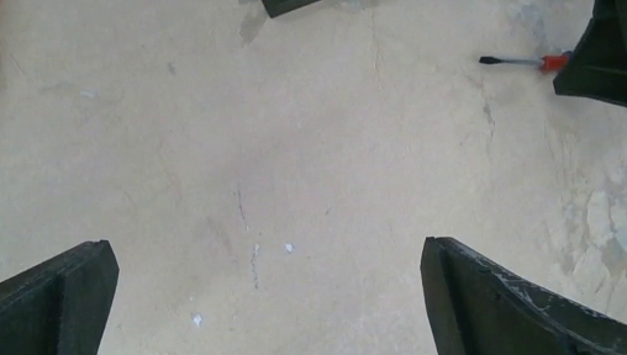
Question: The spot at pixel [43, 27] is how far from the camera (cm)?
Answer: 31.4 centimetres

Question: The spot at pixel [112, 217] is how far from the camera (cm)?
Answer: 30.8 centimetres

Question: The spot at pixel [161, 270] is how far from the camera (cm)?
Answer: 31.2 centimetres

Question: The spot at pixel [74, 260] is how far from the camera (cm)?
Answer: 12.3 centimetres

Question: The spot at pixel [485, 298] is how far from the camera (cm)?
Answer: 10.8 centimetres

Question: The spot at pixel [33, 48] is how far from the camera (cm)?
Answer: 31.0 centimetres

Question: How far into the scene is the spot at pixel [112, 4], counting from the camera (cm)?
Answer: 33.0 centimetres

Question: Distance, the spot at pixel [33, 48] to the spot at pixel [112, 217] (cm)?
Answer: 11.3 centimetres

